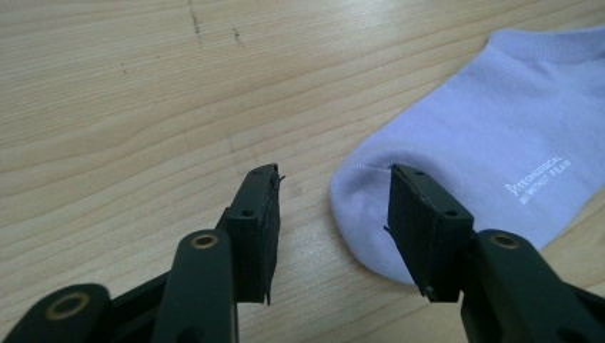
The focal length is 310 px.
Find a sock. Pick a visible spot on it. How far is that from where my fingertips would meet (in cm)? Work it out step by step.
Where the fingertips would meet: at (330, 177), depth ~ 11.2 cm
Sock: at (502, 133), depth ~ 14.8 cm
Forward = object depth - fingertip depth = 14.8 - 11.2 = 3.6 cm
Right of the fingertips ~ 8.6 cm
Down from the fingertips ~ -2.0 cm
Straight-line distance = sqrt(forward**2 + right**2 + down**2) = sqrt(3.6**2 + 8.6**2 + (-2.0)**2) = 9.5 cm
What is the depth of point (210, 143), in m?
0.146
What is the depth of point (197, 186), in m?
0.137
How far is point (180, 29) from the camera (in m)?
0.178
